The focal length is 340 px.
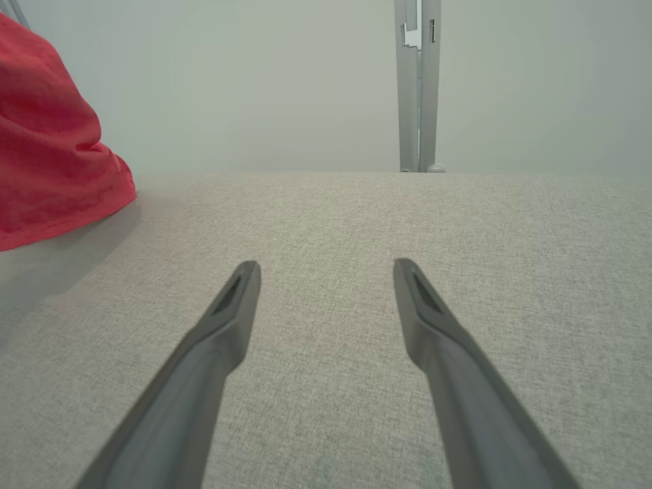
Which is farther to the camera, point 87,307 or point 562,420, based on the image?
point 87,307

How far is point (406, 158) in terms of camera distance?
0.660 metres

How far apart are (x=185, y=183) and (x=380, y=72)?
1.238 ft

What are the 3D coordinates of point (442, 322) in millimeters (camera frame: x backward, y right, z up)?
(-83, 28, -19)

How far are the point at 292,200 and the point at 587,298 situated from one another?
265mm

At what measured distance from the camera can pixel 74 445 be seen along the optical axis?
0.178 m

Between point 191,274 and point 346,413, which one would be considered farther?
point 191,274

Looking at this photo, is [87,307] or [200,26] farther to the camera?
[200,26]

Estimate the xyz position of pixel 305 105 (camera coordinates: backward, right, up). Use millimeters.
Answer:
(-656, -40, 273)

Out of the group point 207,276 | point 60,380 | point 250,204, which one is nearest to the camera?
point 60,380

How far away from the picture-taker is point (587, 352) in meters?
0.178

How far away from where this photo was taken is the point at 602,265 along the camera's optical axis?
226mm

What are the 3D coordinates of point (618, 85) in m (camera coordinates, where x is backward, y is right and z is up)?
(-0.480, 0.422, 0.229)

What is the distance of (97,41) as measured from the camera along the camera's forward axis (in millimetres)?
733

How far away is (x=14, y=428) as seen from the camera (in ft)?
0.624

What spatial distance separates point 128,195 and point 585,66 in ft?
2.161

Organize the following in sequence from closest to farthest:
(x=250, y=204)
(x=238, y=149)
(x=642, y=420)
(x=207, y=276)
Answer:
1. (x=642, y=420)
2. (x=207, y=276)
3. (x=250, y=204)
4. (x=238, y=149)

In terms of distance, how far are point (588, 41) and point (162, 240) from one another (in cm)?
61.6

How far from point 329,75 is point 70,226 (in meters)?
0.479

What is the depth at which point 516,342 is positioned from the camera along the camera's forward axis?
0.188 metres

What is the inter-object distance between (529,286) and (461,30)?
1.522 feet

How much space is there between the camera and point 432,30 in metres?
0.520

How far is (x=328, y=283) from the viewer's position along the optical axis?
0.810 ft
